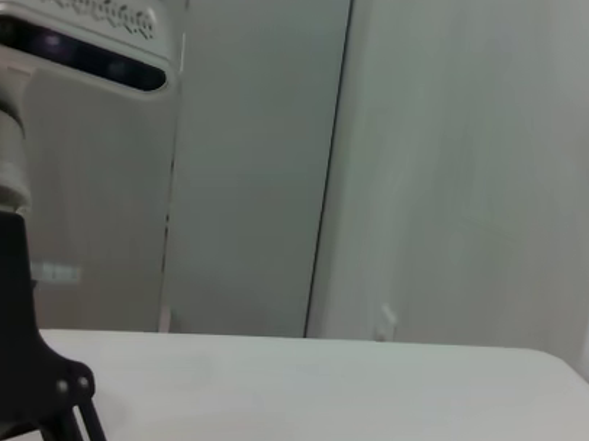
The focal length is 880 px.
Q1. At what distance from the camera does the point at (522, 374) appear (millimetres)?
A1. I'd say 716 mm.

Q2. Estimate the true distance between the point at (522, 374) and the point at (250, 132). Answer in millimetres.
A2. The distance is about 788 mm.

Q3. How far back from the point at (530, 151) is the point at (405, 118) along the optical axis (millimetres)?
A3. The point at (405, 118) sits 310 mm further back.

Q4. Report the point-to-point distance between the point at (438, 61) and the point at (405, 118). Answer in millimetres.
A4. It's about 114 mm.

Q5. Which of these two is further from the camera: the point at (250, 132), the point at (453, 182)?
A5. I think the point at (250, 132).

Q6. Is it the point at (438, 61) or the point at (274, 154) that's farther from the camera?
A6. The point at (274, 154) sits farther back.

